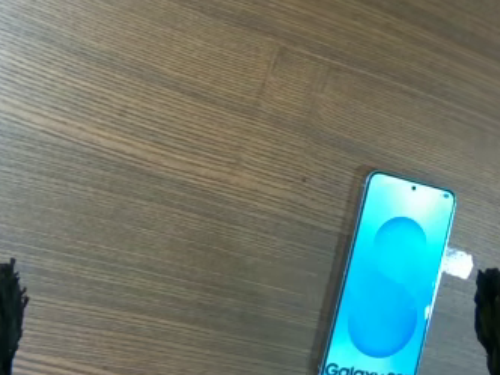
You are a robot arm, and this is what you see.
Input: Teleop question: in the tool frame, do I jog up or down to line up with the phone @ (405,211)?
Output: down
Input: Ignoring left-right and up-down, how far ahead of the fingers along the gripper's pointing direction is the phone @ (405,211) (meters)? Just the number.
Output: 0.200
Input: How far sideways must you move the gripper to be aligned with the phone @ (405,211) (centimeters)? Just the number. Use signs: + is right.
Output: 10.0
